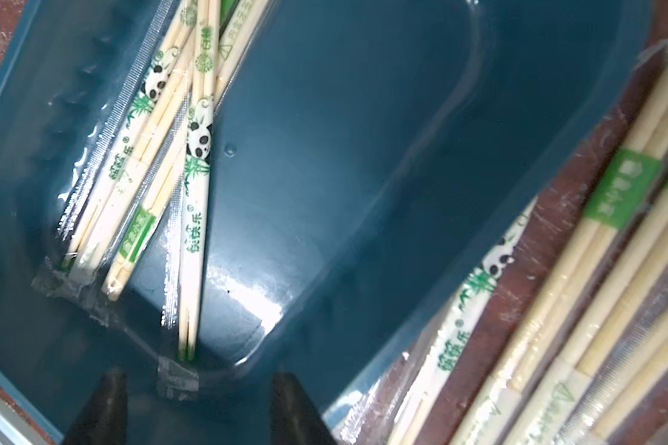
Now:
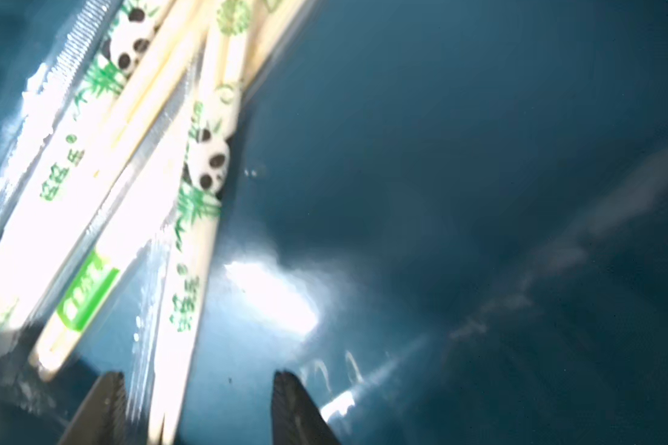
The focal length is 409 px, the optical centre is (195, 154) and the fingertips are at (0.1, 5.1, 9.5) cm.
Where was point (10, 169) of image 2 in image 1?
[91, 162]
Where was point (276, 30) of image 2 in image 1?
[229, 68]
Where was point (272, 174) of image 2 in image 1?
[237, 150]
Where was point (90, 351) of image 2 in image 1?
[139, 282]
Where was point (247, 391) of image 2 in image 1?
[236, 301]
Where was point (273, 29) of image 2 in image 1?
[227, 68]
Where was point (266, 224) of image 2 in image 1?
[237, 182]
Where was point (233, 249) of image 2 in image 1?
[220, 200]
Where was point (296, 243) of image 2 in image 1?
[254, 193]
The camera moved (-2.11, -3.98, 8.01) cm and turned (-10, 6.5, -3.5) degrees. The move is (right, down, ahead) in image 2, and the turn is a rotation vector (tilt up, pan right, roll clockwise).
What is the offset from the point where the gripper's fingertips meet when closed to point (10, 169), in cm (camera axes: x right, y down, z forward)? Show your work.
Match in image 1: (91, 162)
Lens distortion: small
With the camera's turn undone = (91, 162) rotated by (10, -6.5, 3.5) degrees = (40, 81)
Parallax in y = 81 - 169 = -88 px
Pixels from centre = 81 - 154 = -73 px
Depth = (focal length · move down - pixels from centre · move ahead) / parallax = (409 · (-3.98) - (-73) · 8.01) / (-88) = (-1627.82 - (-584.73)) / (-88) = -1043.09 / (-88) = 11.9 cm
Right of the camera = (x - centre x) · depth / focal length = (10 - 195) · 11.9 / 409 = -5.4 cm
Down from the camera = (y - centre y) · depth / focal length = (169 - 154) · 11.9 / 409 = 0.4 cm
Offset = (right, down, depth) - fingertips = (-5.4, 0.4, 11.9) - (0.1, 5.1, 9.5) = (-5.5, -4.7, 2.4) cm
Between the fingers? no
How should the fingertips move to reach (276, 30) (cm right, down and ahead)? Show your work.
Match in image 1: (229, 68)
Lens distortion: small
With the camera's turn undone = (229, 68) rotated by (10, -6.5, 3.5) degrees = (191, -9)
Parallax in x = 191 - 276 = -85 px
Pixels from centre = 191 - 195 = -4 px
Depth = (focal length · move right - pixels from centre · move ahead) / parallax = (409 · (-2.11) - (-4) · 8.01) / (-85) = (-862.99 - (-32.04)) / (-85) = -830.95 / (-85) = 9.8 cm
Right of the camera ≈ 2.0 cm
Down from the camera ≈ -2.8 cm
Offset = (right, down, depth) - fingertips = (2.0, -2.8, 9.8) - (0.1, 5.1, 9.5) = (1.9, -7.9, 0.3) cm
Between the fingers? no
